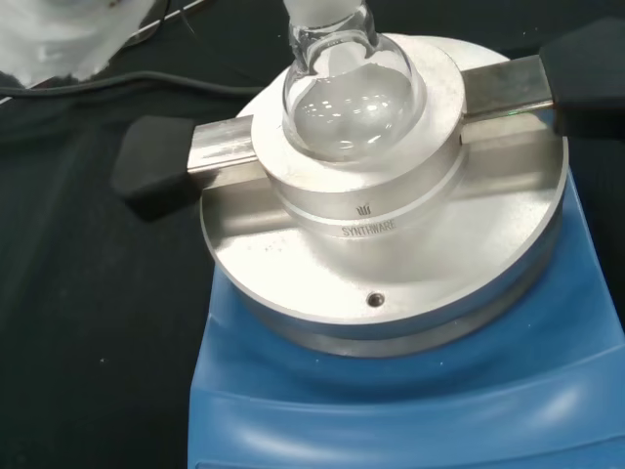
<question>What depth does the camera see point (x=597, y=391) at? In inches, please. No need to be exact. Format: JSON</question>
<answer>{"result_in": 8}</answer>
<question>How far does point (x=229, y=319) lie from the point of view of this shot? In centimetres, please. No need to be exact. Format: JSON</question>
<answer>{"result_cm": 25}</answer>
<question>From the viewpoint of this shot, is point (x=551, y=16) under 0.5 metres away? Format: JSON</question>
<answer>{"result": true}</answer>
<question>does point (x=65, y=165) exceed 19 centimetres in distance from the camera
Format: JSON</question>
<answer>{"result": true}</answer>
